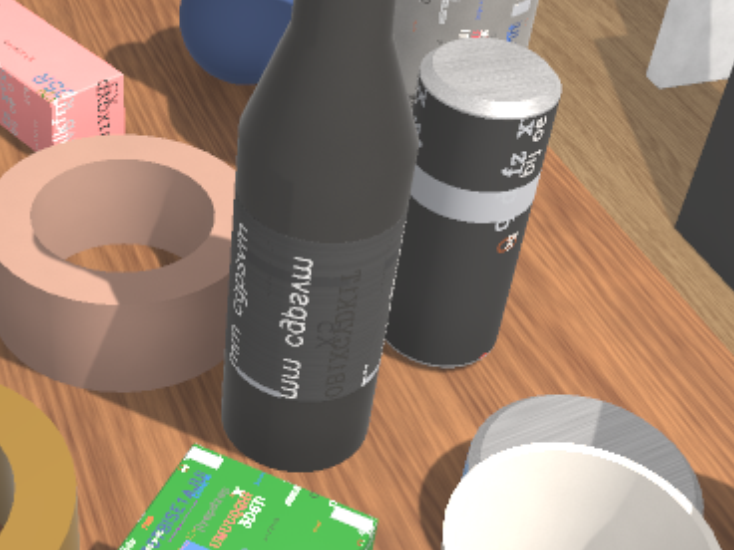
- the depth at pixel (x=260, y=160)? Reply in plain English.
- The estimated depth of pixel (x=260, y=160) from the camera is 39.0 centimeters.
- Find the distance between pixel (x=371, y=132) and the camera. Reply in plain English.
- The distance between the lens and pixel (x=371, y=132) is 38.3 centimeters.
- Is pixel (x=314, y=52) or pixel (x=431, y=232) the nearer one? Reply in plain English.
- Of pixel (x=314, y=52) and pixel (x=431, y=232), the lower depth value goes to pixel (x=314, y=52).
